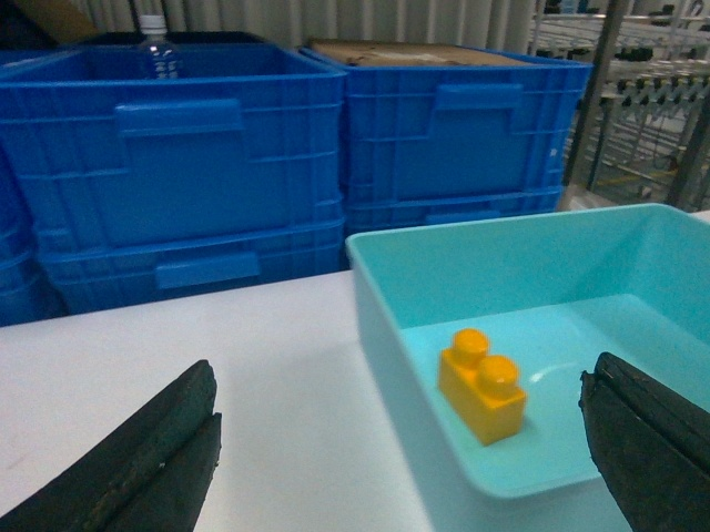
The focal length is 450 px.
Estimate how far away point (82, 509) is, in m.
0.065
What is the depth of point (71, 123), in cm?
37.9
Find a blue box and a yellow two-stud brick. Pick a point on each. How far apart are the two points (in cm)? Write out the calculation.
Blue box: at (124, 160), depth ≈ 40.6 cm
Yellow two-stud brick: at (477, 379), depth ≈ 29.7 cm
Gap across the image ≈ 34.1 cm
Depth gap = 40.6 - 29.7 = 10.9 cm
Distance = sqrt(gap across the image^2 + depth gap^2) = sqrt(34.1^2 + 10.9^2) = 35.8 cm
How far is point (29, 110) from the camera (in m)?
0.366
